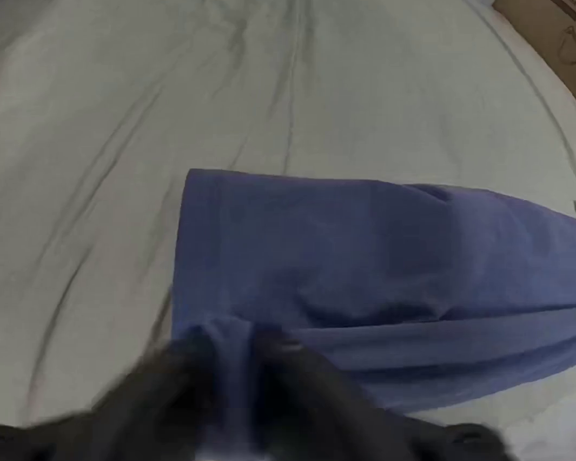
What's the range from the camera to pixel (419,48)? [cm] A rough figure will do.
36 centimetres
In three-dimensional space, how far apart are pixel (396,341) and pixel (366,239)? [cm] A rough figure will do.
6 centimetres
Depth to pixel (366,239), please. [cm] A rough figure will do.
18 centimetres
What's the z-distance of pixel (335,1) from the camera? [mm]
379 millimetres
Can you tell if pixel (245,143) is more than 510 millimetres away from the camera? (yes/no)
no
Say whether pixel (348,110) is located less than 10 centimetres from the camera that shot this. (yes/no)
no
